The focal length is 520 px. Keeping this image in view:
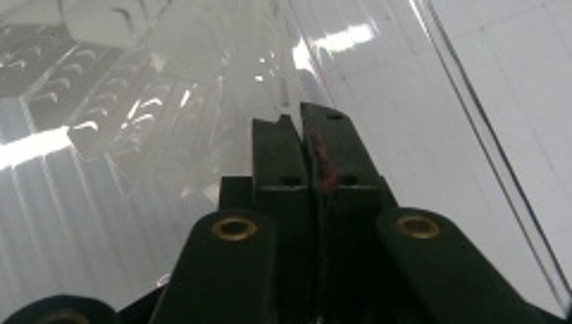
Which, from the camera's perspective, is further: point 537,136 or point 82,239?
point 537,136

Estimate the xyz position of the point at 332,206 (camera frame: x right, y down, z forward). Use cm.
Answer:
(0.8, 0.7, 8.5)

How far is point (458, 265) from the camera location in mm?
71

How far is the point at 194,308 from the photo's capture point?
0.06 metres

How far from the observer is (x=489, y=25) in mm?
207

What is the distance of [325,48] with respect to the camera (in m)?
0.20

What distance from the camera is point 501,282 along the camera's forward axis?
68mm

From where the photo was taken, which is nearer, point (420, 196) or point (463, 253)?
point (463, 253)

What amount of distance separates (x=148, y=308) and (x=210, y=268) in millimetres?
11

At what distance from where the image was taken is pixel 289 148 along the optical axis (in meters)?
0.10

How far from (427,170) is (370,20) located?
0.201 feet

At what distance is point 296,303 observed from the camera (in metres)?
0.09

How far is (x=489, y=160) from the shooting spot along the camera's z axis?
0.19 metres

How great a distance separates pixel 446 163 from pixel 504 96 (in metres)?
0.04

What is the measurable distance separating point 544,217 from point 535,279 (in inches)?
0.91

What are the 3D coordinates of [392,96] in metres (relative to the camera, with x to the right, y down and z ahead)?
(0.039, -0.024, 0.194)
